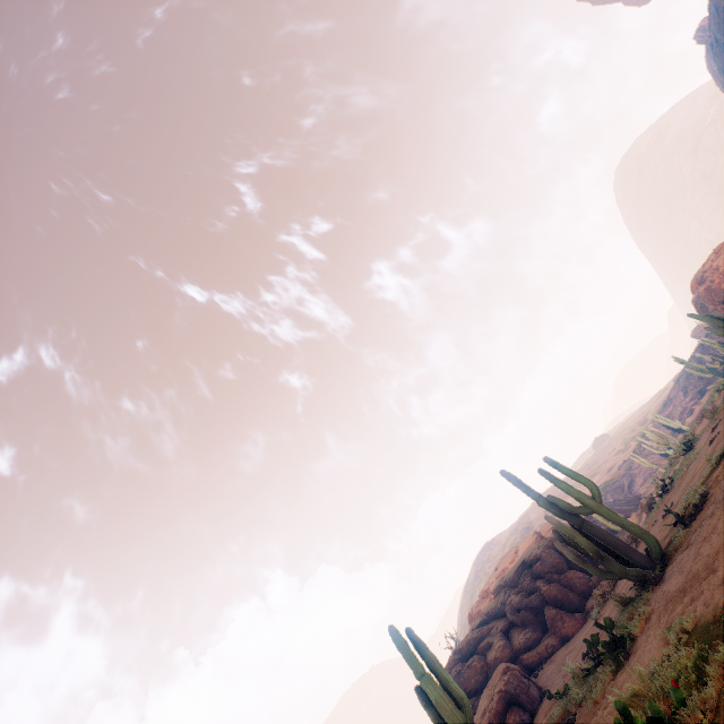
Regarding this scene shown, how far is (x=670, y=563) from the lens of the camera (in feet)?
24.2

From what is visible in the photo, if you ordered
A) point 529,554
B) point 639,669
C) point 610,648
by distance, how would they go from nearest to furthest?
point 639,669 → point 610,648 → point 529,554

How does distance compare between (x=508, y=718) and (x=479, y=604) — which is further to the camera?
(x=479, y=604)

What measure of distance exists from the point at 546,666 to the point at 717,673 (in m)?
16.0

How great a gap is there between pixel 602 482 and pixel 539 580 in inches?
2167

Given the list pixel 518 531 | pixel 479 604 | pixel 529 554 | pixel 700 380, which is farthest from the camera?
pixel 518 531

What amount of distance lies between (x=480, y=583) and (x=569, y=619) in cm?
7093

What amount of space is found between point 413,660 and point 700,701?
710 centimetres

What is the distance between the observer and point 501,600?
1958 centimetres

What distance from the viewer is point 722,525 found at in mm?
5508

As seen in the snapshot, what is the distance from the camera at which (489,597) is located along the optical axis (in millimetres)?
21984

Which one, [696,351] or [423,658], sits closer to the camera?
[423,658]

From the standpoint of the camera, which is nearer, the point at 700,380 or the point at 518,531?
the point at 700,380

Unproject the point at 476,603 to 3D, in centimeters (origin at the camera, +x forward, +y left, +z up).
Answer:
(2295, -728, -1531)

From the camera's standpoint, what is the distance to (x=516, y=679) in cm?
1286

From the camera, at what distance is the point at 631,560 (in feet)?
27.7

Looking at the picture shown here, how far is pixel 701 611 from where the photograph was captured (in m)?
4.15

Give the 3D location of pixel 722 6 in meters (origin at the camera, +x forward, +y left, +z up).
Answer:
(50.69, -50.45, 49.82)

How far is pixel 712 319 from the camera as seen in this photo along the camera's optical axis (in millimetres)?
17344

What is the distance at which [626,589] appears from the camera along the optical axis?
411 inches

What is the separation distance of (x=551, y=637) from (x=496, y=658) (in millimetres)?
2849

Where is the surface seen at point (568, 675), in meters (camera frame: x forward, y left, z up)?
(10.73, -6.12, -9.31)

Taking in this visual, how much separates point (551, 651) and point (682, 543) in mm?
11908
